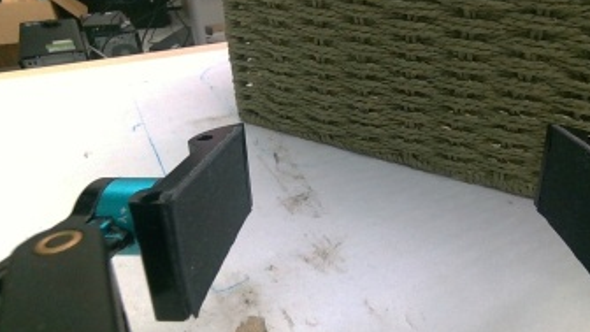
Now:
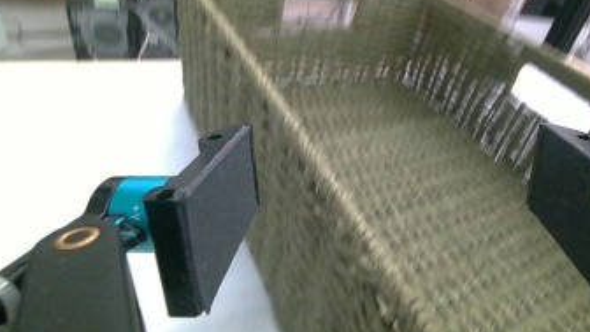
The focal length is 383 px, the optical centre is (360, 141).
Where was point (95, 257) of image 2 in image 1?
on the gripper
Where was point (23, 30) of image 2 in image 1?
out of view
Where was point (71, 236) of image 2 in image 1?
on the gripper
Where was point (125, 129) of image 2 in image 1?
[5, 133]
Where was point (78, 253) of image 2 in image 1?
on the gripper
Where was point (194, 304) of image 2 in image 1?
on the gripper
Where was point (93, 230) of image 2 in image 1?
on the gripper
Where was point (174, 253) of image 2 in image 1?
on the gripper
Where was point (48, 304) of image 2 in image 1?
on the gripper
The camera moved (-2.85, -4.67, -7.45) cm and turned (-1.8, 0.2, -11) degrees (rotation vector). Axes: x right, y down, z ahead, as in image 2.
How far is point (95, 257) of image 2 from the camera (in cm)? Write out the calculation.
In image 1: it moves with the camera, so can't triangulate
Depth by eye ≈ 5.8 cm
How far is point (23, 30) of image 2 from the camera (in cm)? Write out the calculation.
In image 1: out of view, so can't triangulate
Depth by eye ≈ 163.1 cm
